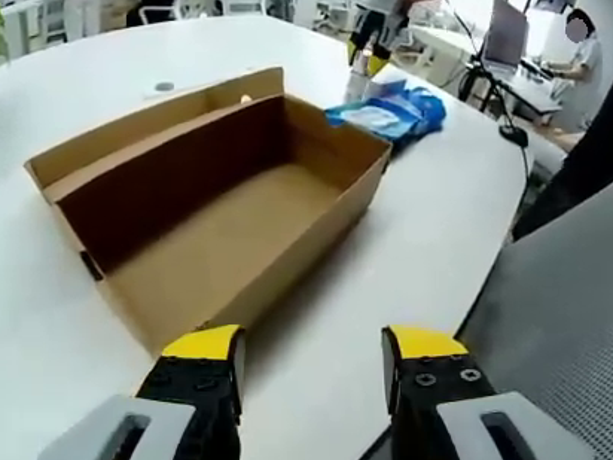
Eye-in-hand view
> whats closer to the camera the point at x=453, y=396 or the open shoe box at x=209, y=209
point at x=453, y=396
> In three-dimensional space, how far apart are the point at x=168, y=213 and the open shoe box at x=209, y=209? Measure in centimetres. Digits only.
4.5
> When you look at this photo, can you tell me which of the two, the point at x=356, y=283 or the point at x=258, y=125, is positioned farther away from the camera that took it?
point at x=258, y=125
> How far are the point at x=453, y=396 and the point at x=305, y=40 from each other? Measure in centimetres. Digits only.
102.2
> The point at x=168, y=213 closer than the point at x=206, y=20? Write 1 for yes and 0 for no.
1
